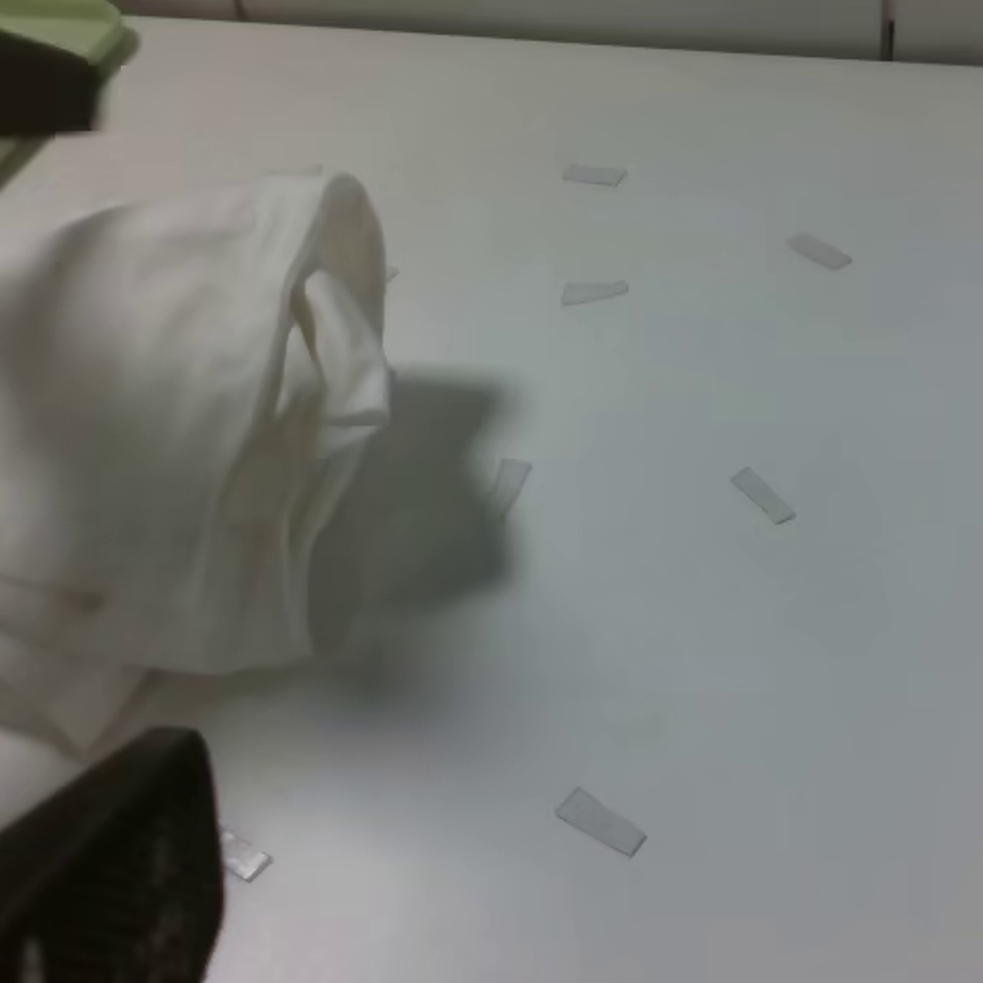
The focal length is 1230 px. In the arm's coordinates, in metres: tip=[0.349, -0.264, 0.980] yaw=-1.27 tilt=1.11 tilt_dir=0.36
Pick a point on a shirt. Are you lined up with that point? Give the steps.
Shirt: at (177, 453)
Where the gripper would land if it went straight down: below the picture
Offset right in the picture ≈ -0.159 m
Offset up in the picture ≈ 0.196 m
Picture right, in the arm's axes = (cos(yaw), sin(yaw)) = (cos(-1.27), sin(-1.27)) = (0.296, -0.955)
Picture up, in the arm's axes = (-sin(yaw), cos(yaw)) = (0.955, 0.296)
Move = offset right · picture right + offset up · picture up = -0.159 · (0.296, -0.955) + 0.196 · (0.955, 0.296) = (0.140, 0.210) m
New position = tip + move = (0.349, -0.264) + (0.140, 0.210) = (0.489, -0.054) m
Distance to move = √(0.140² + 0.210²) = 0.252 m
Lined up (within 0.02 m)? 0.252 ≥ 0.02, so no
